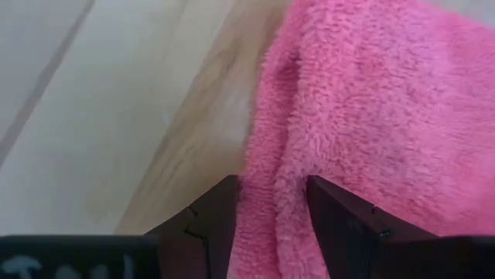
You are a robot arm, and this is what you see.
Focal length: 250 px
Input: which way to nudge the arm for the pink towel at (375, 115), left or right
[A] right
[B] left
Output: A
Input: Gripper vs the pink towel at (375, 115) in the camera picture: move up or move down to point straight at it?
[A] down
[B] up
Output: B
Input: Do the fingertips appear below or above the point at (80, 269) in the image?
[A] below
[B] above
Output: B
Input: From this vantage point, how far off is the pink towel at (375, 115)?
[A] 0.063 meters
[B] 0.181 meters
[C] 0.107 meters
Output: C
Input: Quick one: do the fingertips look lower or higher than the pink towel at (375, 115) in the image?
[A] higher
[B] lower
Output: B
